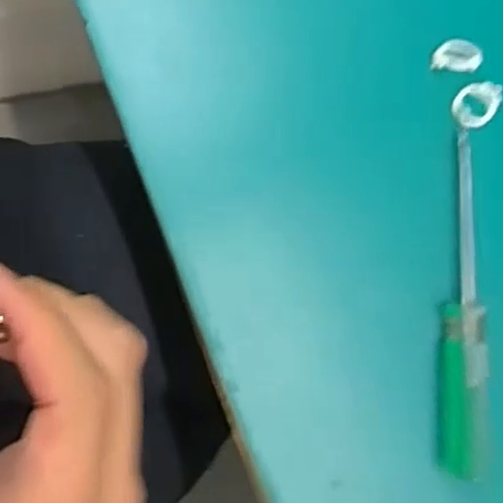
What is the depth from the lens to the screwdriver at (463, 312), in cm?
24.7
